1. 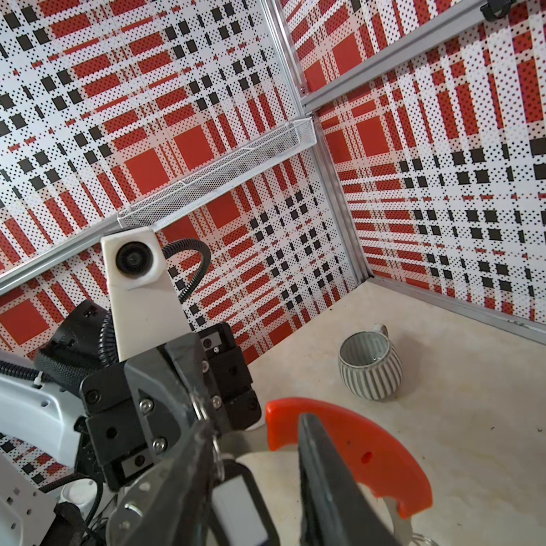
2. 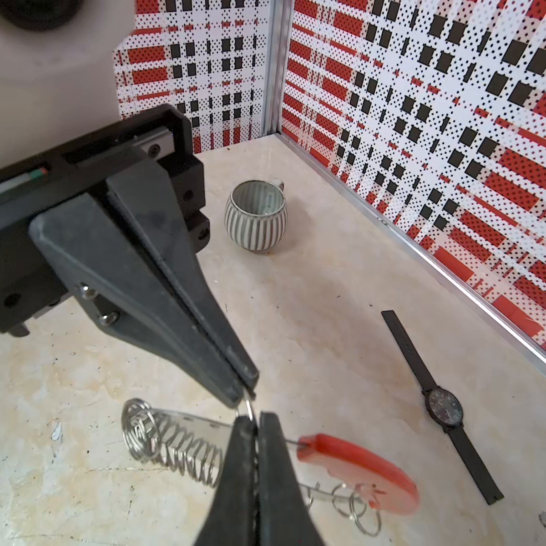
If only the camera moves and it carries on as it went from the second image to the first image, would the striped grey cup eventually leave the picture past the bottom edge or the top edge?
the bottom edge
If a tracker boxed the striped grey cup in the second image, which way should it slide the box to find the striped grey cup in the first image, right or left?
right
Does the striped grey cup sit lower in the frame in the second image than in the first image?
no
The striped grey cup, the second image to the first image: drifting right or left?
right
